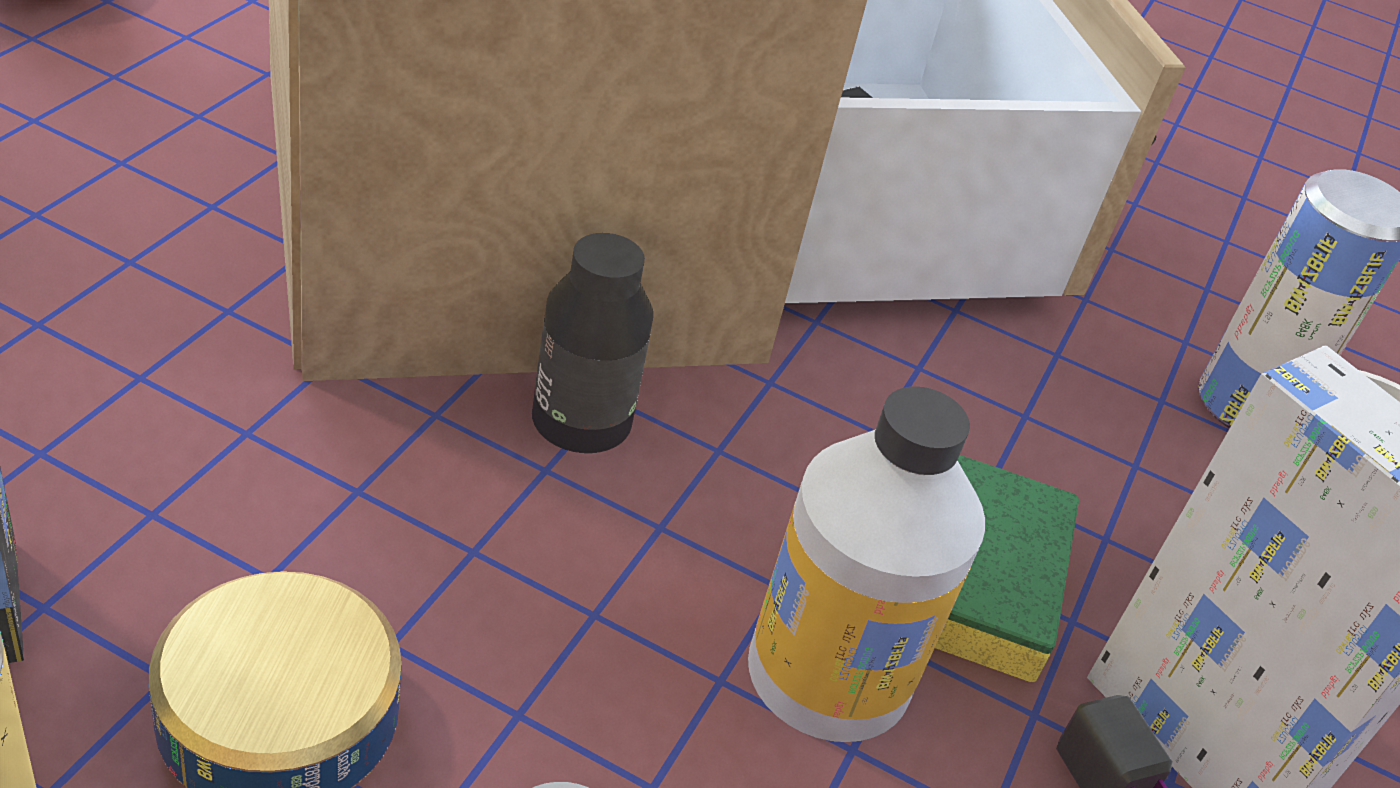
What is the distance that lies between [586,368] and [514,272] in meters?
0.06

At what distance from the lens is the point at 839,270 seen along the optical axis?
0.74m

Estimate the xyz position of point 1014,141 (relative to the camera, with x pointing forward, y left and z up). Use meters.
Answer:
(0.708, -0.150, 0.120)

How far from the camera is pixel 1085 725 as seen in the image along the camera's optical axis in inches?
22.33

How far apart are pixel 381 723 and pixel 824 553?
0.539 feet

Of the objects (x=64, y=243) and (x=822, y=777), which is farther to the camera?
(x=64, y=243)

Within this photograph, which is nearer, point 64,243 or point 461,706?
point 461,706

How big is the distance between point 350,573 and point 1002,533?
0.27 meters

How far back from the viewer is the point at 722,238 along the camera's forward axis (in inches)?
26.42

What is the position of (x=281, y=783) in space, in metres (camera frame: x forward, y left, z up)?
(0.497, 0.140, -0.130)

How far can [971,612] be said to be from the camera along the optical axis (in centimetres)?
60.1

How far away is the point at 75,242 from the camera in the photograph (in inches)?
27.99

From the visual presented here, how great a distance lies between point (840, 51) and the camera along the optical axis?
2.021ft

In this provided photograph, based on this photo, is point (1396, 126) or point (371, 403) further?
point (1396, 126)

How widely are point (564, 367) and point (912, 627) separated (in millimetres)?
194

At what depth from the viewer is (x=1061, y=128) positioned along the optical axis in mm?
710

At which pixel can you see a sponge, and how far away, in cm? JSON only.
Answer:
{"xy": [1013, 574], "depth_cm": 62.1}

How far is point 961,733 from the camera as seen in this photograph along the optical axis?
58.9cm
